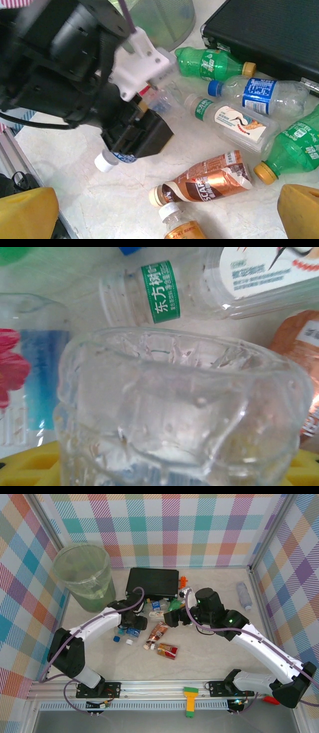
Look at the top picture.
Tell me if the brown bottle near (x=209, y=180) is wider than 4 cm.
yep

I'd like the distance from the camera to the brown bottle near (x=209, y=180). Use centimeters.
31.3 cm

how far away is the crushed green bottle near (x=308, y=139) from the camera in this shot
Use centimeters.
28.5 cm

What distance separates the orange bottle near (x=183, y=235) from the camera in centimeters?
29.3 cm

